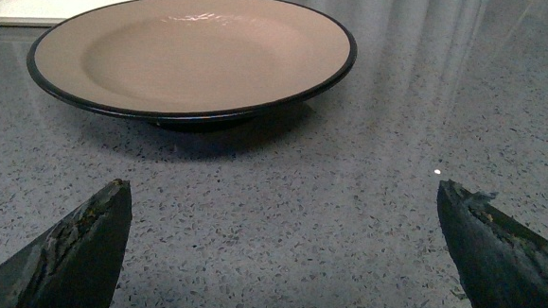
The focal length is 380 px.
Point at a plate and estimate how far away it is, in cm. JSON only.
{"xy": [179, 59], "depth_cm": 31.0}
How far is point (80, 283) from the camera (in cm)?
7.5
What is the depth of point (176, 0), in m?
0.352
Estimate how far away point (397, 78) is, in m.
0.326
